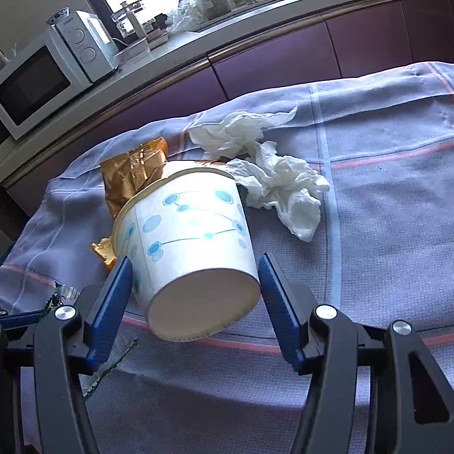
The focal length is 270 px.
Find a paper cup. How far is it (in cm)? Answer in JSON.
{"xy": [183, 231], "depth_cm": 11.5}
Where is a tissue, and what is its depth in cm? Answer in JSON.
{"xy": [282, 183], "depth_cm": 19.9}
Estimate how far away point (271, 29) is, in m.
0.577
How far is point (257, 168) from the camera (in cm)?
21.7
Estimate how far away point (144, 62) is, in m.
0.640
